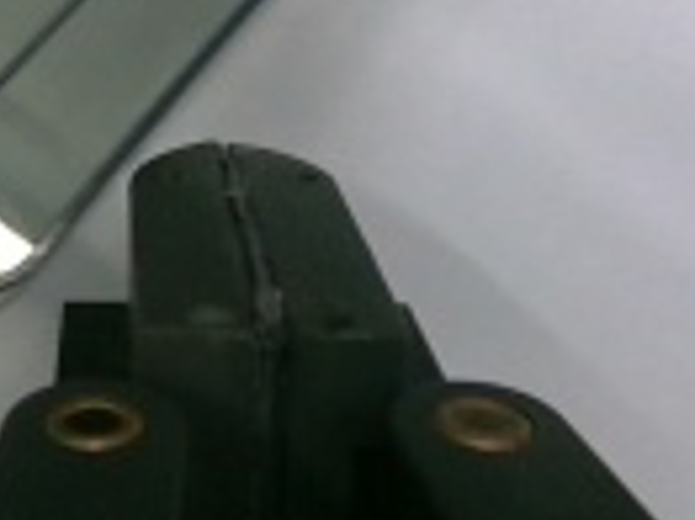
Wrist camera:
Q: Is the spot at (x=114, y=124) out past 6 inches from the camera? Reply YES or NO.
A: NO
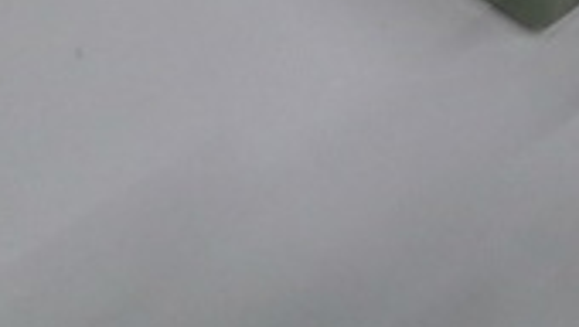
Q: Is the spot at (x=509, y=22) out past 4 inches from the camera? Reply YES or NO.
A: YES
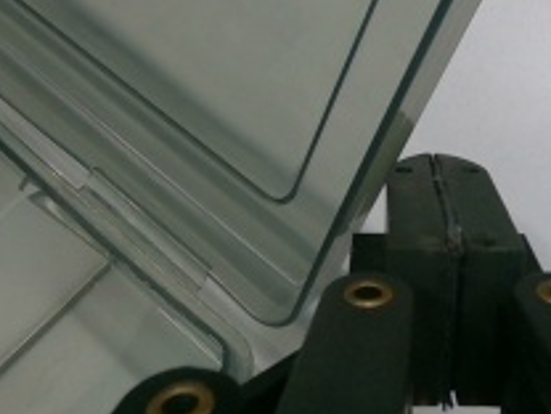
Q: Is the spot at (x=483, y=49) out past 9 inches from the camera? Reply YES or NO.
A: NO
